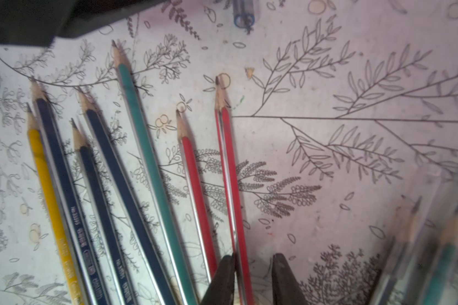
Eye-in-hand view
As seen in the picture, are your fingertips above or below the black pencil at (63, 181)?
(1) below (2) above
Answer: (1) below
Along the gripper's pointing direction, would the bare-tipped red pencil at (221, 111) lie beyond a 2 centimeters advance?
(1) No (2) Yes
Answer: (2) Yes
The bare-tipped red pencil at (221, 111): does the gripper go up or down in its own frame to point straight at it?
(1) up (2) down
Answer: (1) up
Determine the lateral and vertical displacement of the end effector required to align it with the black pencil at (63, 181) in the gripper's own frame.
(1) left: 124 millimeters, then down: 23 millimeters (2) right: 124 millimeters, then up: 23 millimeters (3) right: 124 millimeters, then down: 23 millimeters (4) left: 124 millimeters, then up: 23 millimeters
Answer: (4) left: 124 millimeters, then up: 23 millimeters
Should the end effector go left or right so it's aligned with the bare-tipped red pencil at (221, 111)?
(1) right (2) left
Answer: (2) left
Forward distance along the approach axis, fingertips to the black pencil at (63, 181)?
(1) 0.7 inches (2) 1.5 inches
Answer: (2) 1.5 inches
